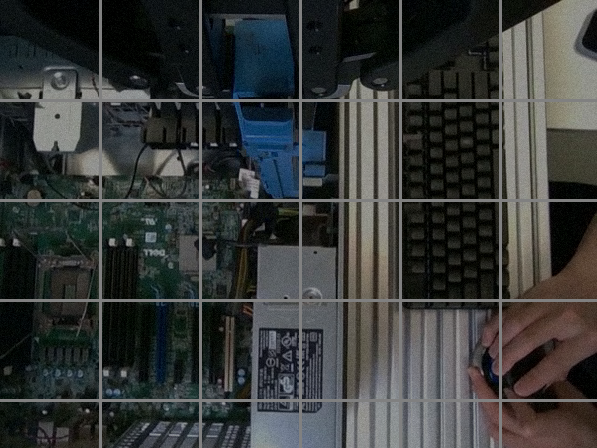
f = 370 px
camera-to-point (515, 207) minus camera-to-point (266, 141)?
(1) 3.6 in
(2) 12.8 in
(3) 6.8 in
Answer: 2
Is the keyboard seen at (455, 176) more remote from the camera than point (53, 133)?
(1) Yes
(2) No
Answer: 1
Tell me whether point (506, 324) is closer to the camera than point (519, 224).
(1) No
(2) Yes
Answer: 2
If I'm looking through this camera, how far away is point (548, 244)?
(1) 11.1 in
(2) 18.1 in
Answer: 2
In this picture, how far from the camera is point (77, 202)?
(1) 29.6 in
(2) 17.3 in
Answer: 2
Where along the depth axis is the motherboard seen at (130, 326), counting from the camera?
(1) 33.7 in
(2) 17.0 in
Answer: 2
